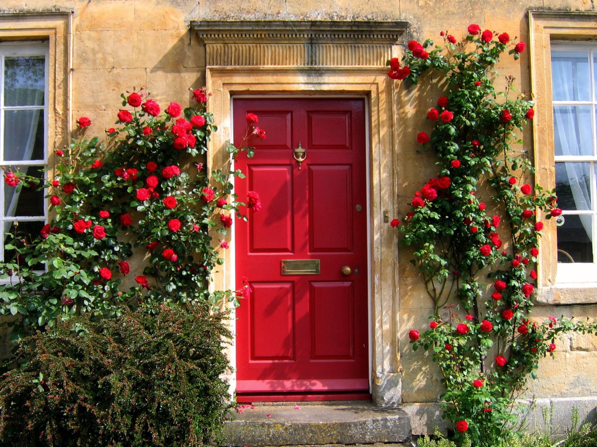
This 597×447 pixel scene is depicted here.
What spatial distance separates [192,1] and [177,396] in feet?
10.2

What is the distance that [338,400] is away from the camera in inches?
165

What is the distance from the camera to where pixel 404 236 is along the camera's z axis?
4.16m

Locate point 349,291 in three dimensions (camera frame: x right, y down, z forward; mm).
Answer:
(433, 578, 4285)

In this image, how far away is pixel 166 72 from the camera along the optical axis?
418 cm

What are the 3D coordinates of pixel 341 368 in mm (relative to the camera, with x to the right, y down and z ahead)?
(358, 1219, 4258)

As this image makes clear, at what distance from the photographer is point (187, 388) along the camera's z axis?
332 cm

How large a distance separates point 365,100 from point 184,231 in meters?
1.88

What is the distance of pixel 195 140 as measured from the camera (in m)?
4.02

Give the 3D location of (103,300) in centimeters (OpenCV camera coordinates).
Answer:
(-155, 61, 403)

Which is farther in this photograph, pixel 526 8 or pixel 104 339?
pixel 526 8

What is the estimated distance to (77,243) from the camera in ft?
12.9

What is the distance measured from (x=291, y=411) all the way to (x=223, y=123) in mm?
2386

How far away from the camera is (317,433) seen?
12.3 feet

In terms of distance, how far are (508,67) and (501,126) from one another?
0.56 meters

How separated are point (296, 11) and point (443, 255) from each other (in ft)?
7.78

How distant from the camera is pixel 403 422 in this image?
153 inches

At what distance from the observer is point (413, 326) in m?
4.17

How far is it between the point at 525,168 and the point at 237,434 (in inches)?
124
